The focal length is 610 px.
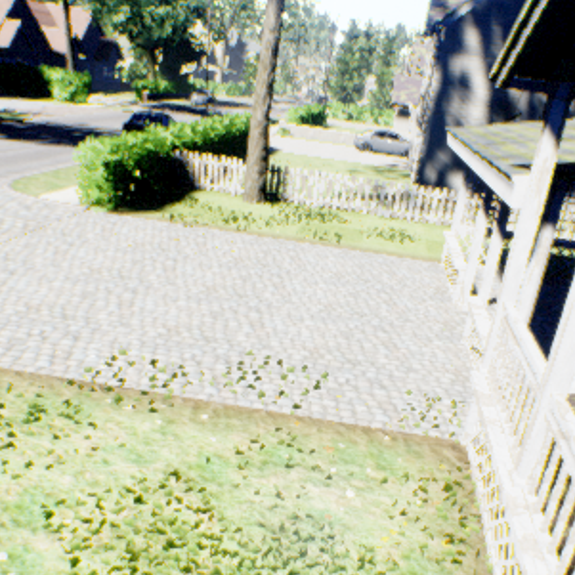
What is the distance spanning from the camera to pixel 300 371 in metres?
9.74

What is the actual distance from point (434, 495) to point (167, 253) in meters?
10.3

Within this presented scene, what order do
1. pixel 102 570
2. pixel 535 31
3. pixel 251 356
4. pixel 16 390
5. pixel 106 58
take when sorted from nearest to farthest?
pixel 102 570
pixel 535 31
pixel 16 390
pixel 251 356
pixel 106 58

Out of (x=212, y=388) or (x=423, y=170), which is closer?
(x=212, y=388)

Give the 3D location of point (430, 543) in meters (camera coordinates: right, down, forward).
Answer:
(1.51, 2.70, 6.01)

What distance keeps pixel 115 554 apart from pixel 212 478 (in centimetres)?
153

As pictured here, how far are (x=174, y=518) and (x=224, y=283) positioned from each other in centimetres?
801

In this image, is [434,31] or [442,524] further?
[434,31]

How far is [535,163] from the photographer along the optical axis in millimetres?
6952

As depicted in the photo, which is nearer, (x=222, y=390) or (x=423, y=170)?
(x=222, y=390)

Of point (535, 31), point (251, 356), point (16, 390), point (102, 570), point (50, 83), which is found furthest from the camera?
point (50, 83)

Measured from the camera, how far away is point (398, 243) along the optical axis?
19.3 meters

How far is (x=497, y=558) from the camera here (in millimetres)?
5705

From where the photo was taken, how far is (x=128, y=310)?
11532 millimetres

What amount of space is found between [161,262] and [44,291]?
3153mm

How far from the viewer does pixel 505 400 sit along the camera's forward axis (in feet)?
21.5

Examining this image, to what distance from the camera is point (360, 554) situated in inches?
225

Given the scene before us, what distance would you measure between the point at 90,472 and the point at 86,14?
7668 centimetres

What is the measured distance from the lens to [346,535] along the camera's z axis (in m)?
6.03

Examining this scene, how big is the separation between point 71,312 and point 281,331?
373 cm

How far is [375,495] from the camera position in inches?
265

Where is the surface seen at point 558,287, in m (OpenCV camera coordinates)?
(7.41, 0.07, 16.43)

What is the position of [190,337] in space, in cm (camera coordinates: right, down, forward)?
(-165, 92, 1063)
